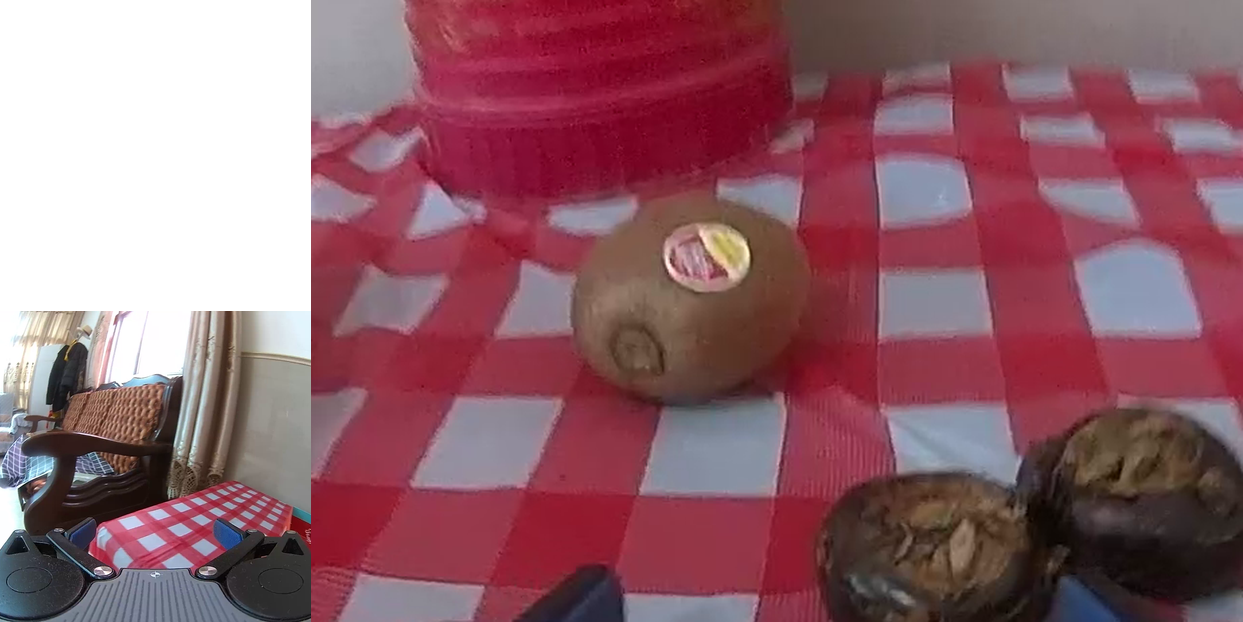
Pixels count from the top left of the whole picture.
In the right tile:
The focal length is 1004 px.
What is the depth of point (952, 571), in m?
0.155
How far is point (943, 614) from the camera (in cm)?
15.2
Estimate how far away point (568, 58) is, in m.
0.310
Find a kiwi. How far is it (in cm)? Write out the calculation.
Pixel: (693, 298)
Edge pixels: (583, 260), (796, 340)
Size in pixels = sqrt((796 - 583)^2 + (340 - 260)^2) = 228 px
True size: about 5.3 cm
Distance from the camera = focal length * true size / size in pixels = 1004 * 5.3 / 228 = 23.3 cm
